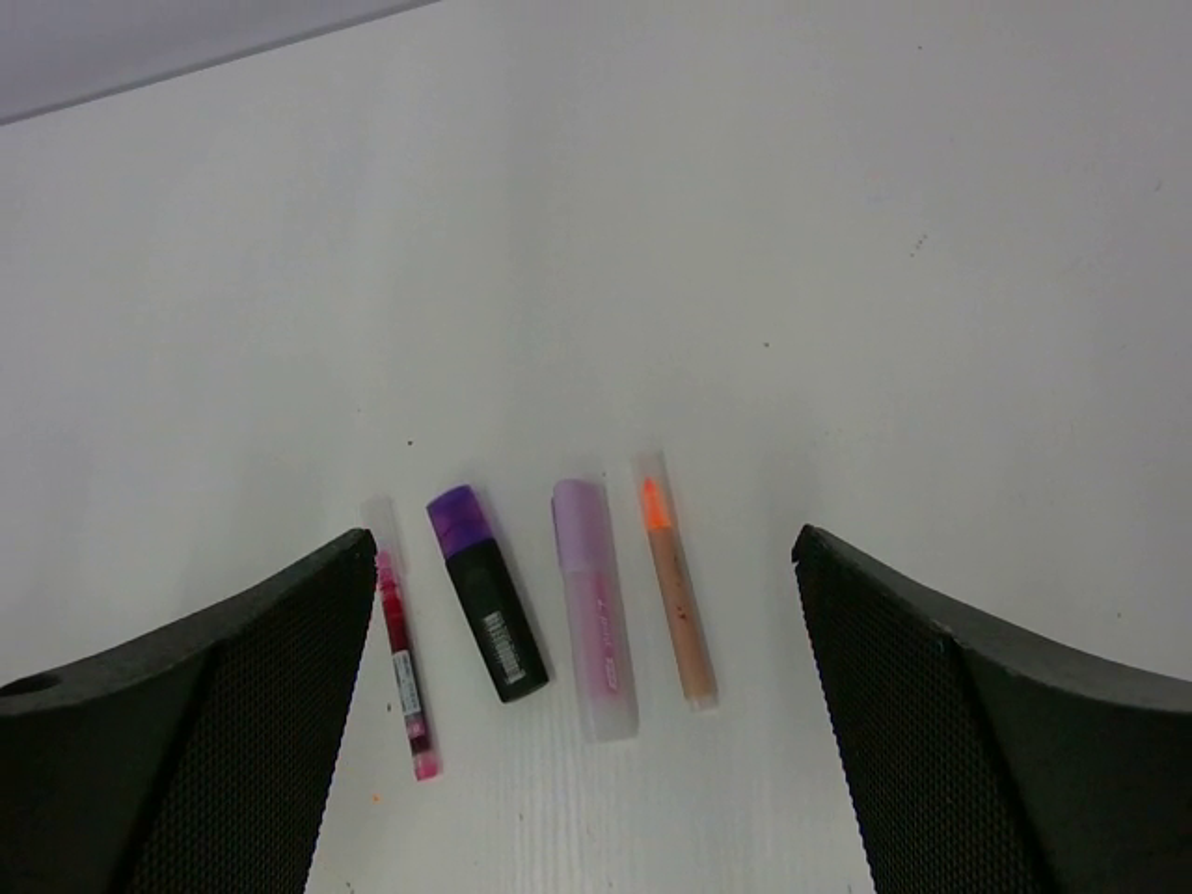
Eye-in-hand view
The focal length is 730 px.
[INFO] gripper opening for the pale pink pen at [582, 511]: 24 millimeters
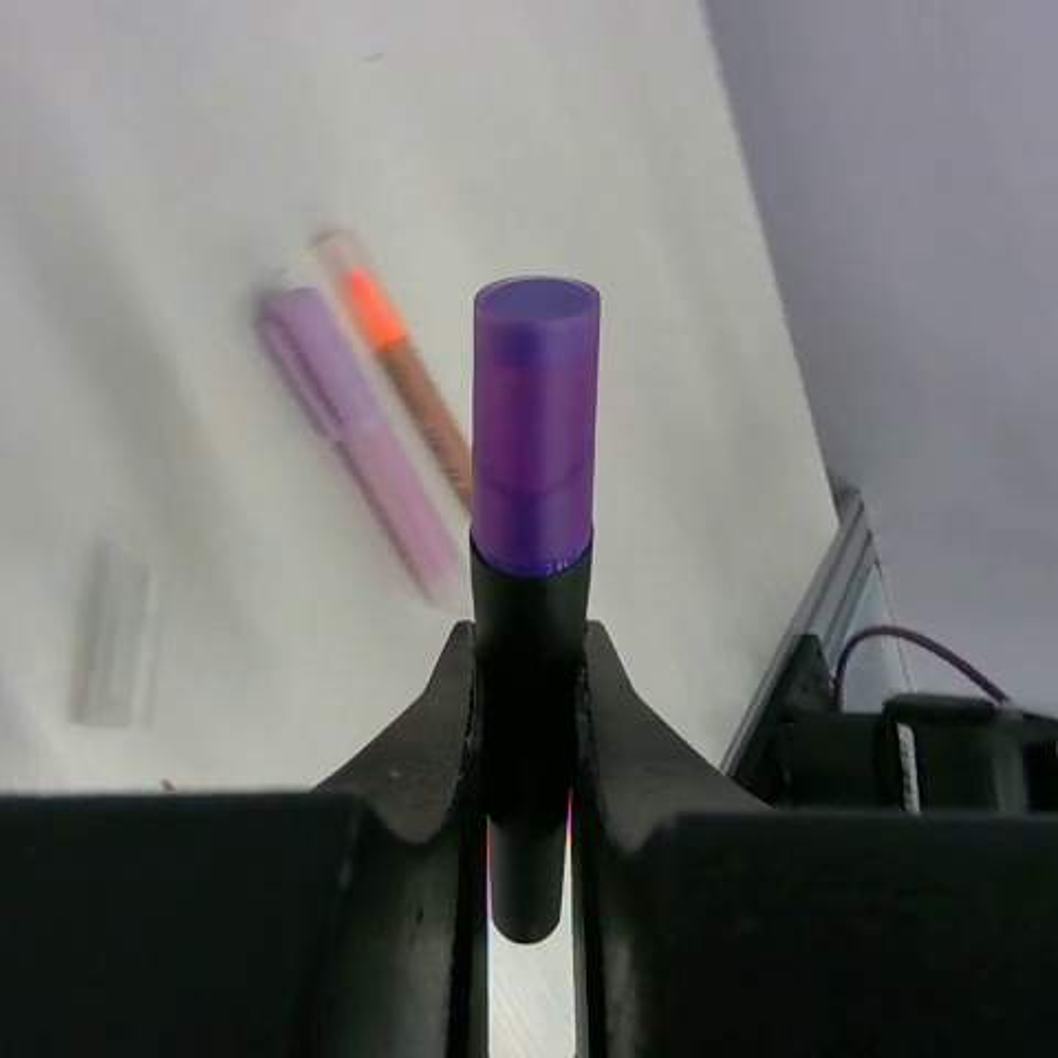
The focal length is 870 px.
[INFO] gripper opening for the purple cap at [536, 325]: 14 millimeters
